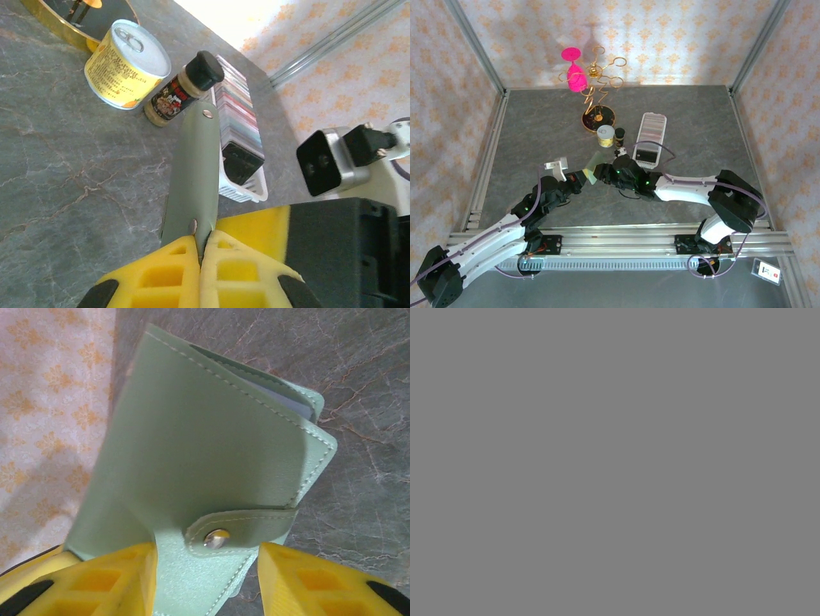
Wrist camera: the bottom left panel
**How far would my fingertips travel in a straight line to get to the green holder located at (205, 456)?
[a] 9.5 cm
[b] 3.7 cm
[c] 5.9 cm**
b

